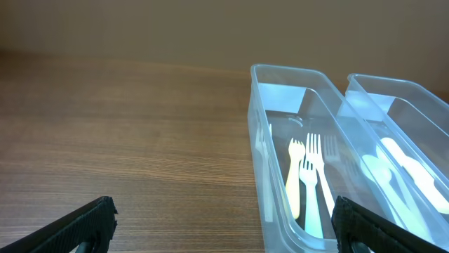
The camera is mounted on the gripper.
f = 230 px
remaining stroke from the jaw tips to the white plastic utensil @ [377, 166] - 6.2 in
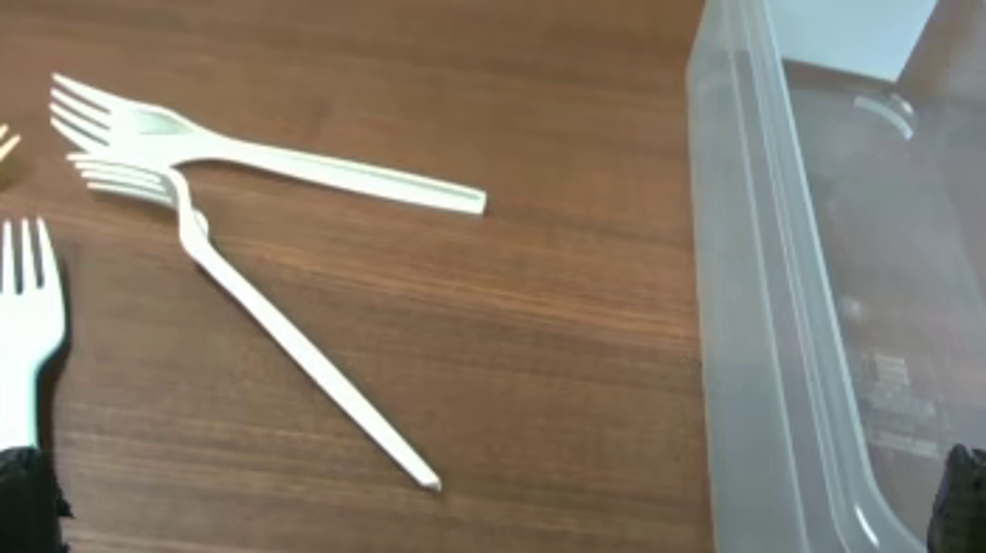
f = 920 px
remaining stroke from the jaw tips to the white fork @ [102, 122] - 9.8 in
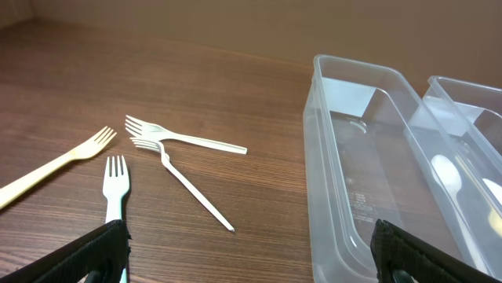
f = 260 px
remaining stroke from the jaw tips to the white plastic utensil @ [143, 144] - 8.6 in
